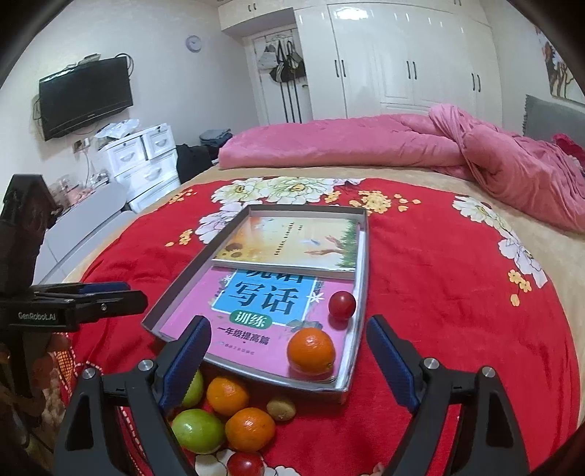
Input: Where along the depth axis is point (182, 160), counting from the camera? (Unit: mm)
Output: 1433 mm.
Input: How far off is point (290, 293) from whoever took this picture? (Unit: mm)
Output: Depth: 263 mm.
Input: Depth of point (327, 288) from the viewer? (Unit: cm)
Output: Close to 26.2 cm.
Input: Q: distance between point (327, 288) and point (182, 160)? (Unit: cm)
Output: Roughly 162.8 cm.
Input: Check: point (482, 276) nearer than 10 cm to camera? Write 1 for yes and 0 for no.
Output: 0
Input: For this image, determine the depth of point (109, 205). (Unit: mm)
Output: It's about 946 mm away.
